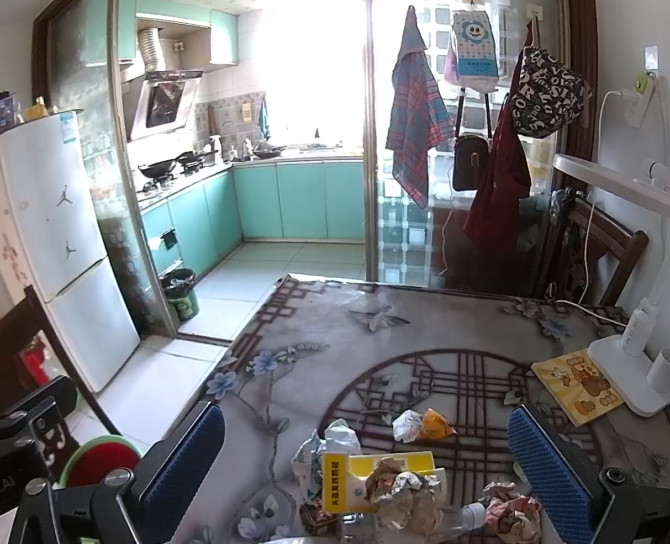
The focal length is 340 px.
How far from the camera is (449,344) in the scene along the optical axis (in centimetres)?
60.0

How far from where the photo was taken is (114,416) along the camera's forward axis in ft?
4.420

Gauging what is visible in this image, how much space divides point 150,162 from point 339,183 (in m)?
1.631

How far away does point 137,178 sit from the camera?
7.358 ft

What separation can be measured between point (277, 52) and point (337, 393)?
3265mm

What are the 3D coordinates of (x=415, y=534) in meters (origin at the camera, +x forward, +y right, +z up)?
(0.255, 0.075, -0.259)

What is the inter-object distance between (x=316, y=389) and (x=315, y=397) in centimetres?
1.8

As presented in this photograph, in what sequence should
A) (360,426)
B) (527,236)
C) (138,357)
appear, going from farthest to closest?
1. (138,357)
2. (527,236)
3. (360,426)

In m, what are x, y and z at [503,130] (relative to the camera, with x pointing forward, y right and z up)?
(0.885, 0.503, 0.449)

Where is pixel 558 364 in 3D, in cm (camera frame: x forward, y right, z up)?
(50.5, 40.7, -16.2)

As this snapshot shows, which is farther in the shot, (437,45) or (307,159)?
(307,159)

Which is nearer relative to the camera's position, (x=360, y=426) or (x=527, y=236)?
(x=360, y=426)

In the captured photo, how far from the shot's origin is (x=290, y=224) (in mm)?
2975

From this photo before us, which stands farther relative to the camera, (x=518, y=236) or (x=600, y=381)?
(x=518, y=236)

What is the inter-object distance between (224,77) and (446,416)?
11.850ft

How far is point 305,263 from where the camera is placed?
266.0cm

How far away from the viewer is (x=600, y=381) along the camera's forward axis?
44.8cm

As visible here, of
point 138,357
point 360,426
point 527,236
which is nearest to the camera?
point 360,426

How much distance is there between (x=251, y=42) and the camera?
274.3cm

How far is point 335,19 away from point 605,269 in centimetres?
299.5

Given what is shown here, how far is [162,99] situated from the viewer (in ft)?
7.280

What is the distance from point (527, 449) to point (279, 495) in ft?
1.260

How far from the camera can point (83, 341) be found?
141.5 cm
